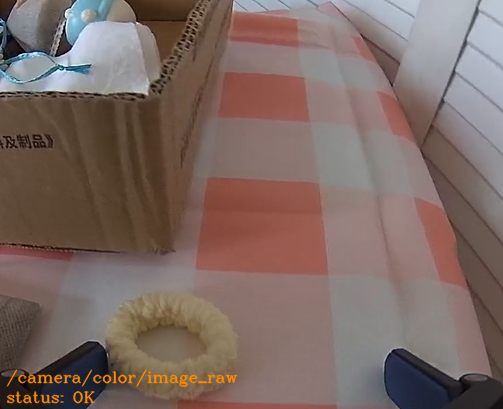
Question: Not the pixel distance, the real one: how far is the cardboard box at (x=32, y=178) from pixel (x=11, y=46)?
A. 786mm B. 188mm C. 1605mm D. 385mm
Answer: B

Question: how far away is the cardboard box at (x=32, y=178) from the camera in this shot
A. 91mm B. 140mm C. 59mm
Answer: B

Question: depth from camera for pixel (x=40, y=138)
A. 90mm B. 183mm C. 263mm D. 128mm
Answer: D

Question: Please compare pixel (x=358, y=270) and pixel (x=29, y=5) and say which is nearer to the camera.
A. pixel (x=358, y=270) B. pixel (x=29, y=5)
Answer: A

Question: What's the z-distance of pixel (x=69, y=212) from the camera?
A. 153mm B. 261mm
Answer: A

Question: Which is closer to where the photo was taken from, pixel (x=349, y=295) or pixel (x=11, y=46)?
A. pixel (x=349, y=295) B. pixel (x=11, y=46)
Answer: A

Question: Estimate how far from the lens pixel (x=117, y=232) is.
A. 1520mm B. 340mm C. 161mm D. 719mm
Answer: C

